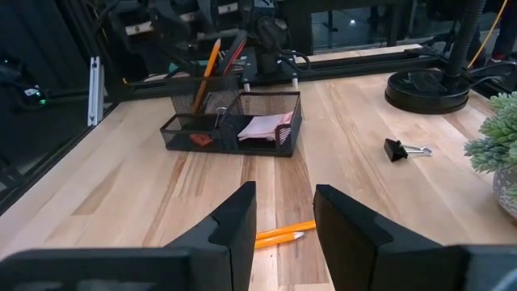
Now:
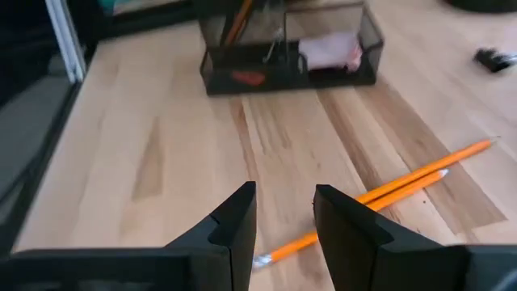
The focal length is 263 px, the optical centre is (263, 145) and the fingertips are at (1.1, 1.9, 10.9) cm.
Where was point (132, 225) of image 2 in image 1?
[62, 233]
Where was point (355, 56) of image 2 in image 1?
[281, 133]
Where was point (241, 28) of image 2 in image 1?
[202, 103]
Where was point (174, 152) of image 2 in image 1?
[119, 186]
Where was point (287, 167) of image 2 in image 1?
[187, 210]
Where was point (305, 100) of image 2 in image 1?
[232, 162]
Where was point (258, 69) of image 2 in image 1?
[209, 133]
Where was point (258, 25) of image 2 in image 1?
[214, 102]
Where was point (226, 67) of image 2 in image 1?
[190, 129]
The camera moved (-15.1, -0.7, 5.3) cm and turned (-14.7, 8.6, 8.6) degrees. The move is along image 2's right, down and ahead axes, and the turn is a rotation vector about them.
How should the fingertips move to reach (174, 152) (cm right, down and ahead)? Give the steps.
Same point in image 1: (119, 186)
Lens distortion: small
Without the rotation = (119, 186) rotated by (14.7, -8.6, -8.6) degrees = (70, 145)
Parallax in x = 70 − 174 = -104 px
Pixels from centre = 70 − 263 = -193 px
Depth = (focal length × move right − pixels from centre × move ahead) ÷ parallax = (263 × (-15.1) − (-193) × 5.3) ÷ (-104) = (-3971.3 − (-1022.9)) ÷ (-104) = -2948.4 ÷ (-104) = 28.4 cm
Right of the camera = (x − centre x) × depth ÷ focal length = (174 − 263) × 28.4 ÷ 263 = -9.6 cm
Down from the camera = (y − centre y) × depth ÷ focal length = (152 − 145) × 28.4 ÷ 263 = 0.8 cm
Offset = (right, down, depth) − fingertips = (-9.6, 0.8, 28.4) − (1.1, 1.9, 10.9) = (-10.7, -1.1, 17.5) cm
If I closed now, would that point be between the fingertips? no
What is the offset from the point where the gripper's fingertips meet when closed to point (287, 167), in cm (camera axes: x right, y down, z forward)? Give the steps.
Same point in image 1: (187, 210)
Lens distortion: small
Without the rotation = (187, 210) rotated by (14.7, -8.6, -8.6) degrees = (152, 157)
Parallax in x = 152 − 287 = -135 px
Pixels from centre = 152 − 263 = -111 px
Depth = (focal length × move right − pixels from centre × move ahead) ÷ parallax = (263 × (-15.1) − (-111) × 5.3) ÷ (-135) = (-3971.3 − (-588.3)) ÷ (-135) = -3383 ÷ (-135) = 25.1 cm
Right of the camera = (x − centre x) × depth ÷ focal length = (287 − 263) × 25.1 ÷ 263 = 2.3 cm
Down from the camera = (y − centre y) × depth ÷ focal length = (167 − 145) × 25.1 ÷ 263 = 2.1 cm
Offset = (right, down, depth) − fingertips = (2.3, 2.1, 25.1) − (1.1, 1.9, 10.9) = (1.2, 0.2, 14.2) cm
If I closed now, would that point be between the fingertips? no
